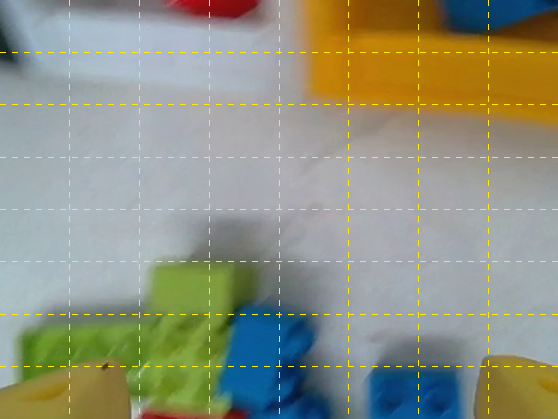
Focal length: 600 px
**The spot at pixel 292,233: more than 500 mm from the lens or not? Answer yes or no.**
no

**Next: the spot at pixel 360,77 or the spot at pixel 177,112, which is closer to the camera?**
the spot at pixel 360,77

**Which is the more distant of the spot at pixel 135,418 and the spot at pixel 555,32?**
the spot at pixel 135,418

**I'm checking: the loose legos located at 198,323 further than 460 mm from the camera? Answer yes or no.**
no

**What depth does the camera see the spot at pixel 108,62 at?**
about 230 mm

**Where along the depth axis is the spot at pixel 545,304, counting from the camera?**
about 213 mm

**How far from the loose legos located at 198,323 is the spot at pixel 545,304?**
about 126 mm

